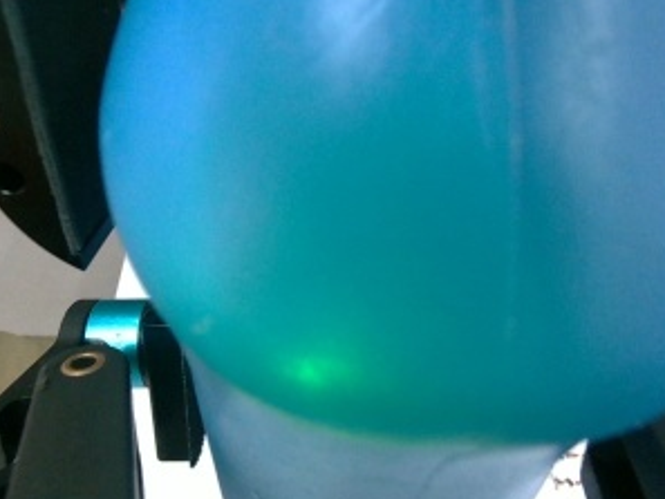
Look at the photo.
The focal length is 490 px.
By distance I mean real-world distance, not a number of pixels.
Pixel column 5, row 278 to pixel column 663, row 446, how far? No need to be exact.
Pixel column 663, row 446 lies at a distance from pixel column 5, row 278 of about 101 cm.
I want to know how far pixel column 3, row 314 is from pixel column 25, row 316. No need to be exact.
Measured in 3D, the distance from pixel column 3, row 314 to pixel column 25, row 316 is 4 cm.
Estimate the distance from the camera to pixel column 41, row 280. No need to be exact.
Measured from the camera, pixel column 41, row 280 is 85 cm away.
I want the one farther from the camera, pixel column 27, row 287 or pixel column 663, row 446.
Between pixel column 27, row 287 and pixel column 663, row 446, the more distant from the lens is pixel column 27, row 287.
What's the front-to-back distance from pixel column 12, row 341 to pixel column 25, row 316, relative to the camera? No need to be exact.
The distance from the camera to pixel column 25, row 316 minus the distance to pixel column 12, row 341 comes out to 44 cm.
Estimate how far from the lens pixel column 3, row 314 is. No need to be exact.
From where the picture was taken, pixel column 3, row 314 is about 80 cm away.
